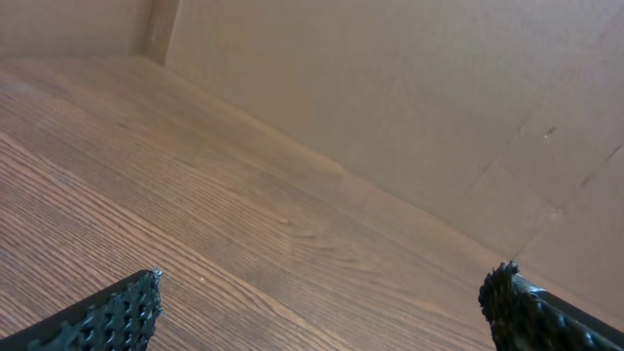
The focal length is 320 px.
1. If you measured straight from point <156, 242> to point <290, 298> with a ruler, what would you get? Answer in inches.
Around 5.6 inches.
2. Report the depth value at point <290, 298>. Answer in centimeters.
It's roughly 31.5 centimeters from the lens.
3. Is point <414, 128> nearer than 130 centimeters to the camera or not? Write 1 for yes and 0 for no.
1
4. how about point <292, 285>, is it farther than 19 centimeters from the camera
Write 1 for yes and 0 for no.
1
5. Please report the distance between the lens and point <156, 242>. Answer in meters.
I'd say 0.305 meters.
